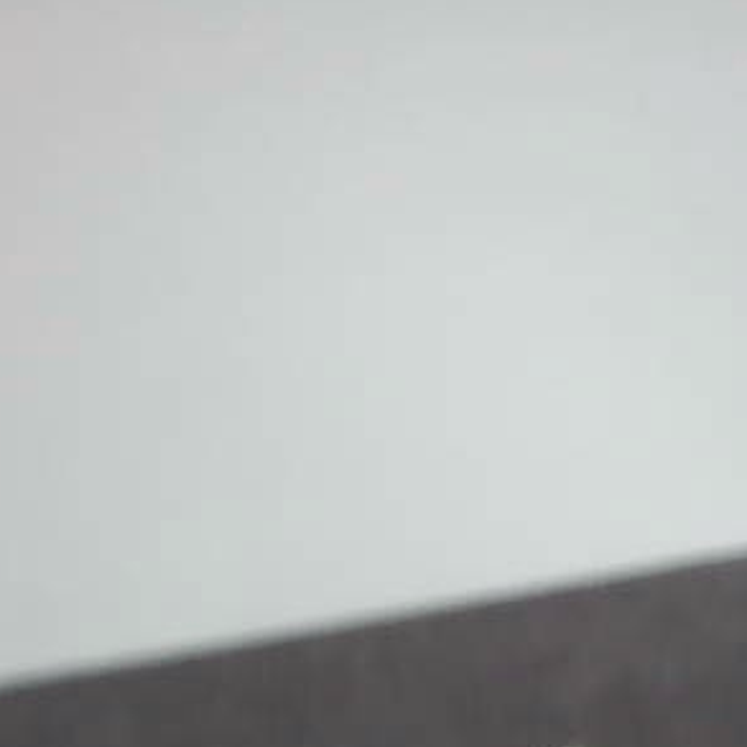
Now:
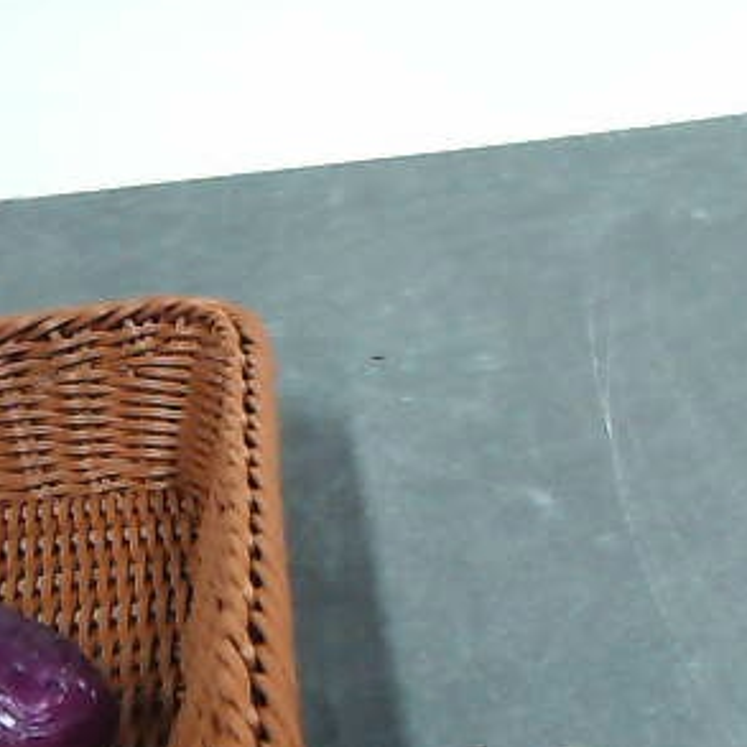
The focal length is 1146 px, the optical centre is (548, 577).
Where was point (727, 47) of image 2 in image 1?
[684, 519]
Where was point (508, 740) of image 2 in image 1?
out of view
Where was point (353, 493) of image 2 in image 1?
out of view
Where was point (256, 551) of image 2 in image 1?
out of view
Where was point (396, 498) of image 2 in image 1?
out of view
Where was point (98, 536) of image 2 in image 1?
out of view
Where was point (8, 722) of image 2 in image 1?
out of view
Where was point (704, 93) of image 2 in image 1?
[667, 553]
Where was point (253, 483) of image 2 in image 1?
out of view
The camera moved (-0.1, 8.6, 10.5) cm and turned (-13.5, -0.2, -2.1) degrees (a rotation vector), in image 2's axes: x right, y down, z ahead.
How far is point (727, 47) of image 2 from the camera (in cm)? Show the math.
Same point in image 1: (684, 519)
Lens distortion: small
With the camera's turn undone = (684, 519) rotated by (13.5, 0.2, 2.1) degrees = (701, 245)
Disparity in y = 245 − 47 = 198 px
Pixels from centre = 245 − 577 = -332 px
Depth = (focal length × move down − pixels from centre × move ahead) ÷ disparity = (1146 × 8.6 − (-332) × 10.5) ÷ 198 = (9855.6 − (-3486)) ÷ 198 = 13341.6 ÷ 198 = 67.4 cm
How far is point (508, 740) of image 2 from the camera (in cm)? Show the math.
Same point in image 1: out of view, so can't triangulate
Estimated depth ≈ 30.2 cm
